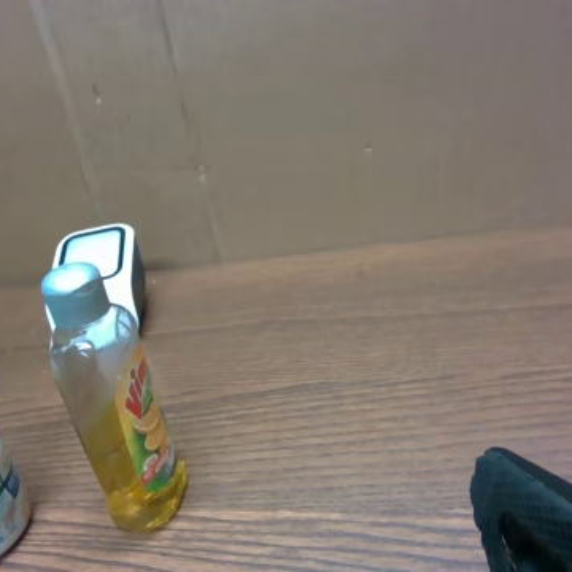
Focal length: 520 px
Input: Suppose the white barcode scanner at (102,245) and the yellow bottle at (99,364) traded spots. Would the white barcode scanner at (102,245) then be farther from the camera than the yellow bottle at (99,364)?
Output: no
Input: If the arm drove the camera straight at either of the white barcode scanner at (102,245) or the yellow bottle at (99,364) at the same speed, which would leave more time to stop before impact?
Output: the white barcode scanner
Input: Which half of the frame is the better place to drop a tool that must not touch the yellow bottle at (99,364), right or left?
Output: right
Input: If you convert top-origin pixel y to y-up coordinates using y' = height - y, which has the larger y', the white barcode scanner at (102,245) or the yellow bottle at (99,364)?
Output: the white barcode scanner
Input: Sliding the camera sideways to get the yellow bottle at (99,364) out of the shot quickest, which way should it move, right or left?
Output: right
